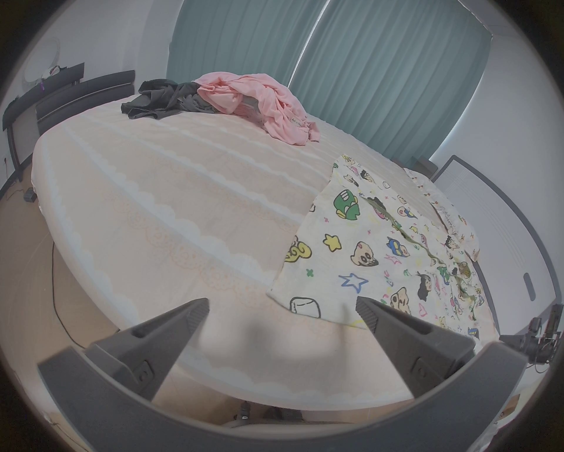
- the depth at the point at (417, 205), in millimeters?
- 487 millimeters
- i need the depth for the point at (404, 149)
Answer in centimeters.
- 123.2 centimeters
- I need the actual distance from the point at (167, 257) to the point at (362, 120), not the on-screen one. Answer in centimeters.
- 172.5 centimeters
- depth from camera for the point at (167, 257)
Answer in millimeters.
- 95 millimeters
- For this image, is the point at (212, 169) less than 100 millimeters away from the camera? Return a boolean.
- false
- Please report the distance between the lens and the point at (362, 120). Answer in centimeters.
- 117.3 centimeters
